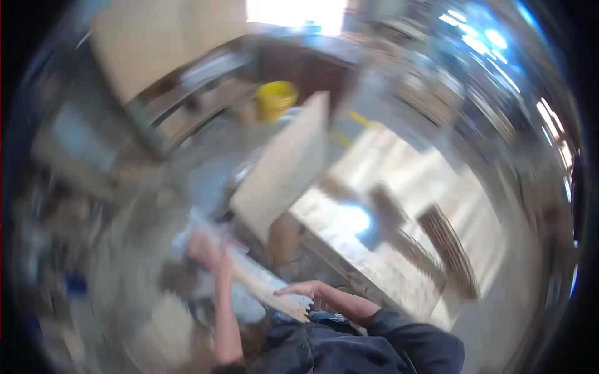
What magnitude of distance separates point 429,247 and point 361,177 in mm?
404

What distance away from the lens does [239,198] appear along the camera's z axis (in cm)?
61.3

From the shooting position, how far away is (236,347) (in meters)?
0.354

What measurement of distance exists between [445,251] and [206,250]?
0.860m

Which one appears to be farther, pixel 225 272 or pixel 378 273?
pixel 378 273

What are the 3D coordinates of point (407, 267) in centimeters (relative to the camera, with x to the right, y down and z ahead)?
(46.2, 28.5, 64.5)

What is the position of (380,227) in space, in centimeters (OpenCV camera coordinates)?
(32.9, 11.7, 67.0)

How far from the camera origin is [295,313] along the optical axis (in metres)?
0.512

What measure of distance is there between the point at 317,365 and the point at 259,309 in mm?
1197

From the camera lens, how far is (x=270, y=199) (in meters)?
0.700

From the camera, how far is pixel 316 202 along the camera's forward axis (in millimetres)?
716

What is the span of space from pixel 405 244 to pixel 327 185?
0.393 meters

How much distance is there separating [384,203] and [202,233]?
637mm

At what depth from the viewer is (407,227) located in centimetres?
63.7

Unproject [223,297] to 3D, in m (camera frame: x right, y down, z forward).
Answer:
(-0.185, 0.264, 0.430)

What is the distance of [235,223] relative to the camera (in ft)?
2.302

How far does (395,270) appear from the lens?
0.640m

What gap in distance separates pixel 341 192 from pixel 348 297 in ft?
1.266

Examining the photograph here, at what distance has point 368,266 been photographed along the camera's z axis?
25.75 inches
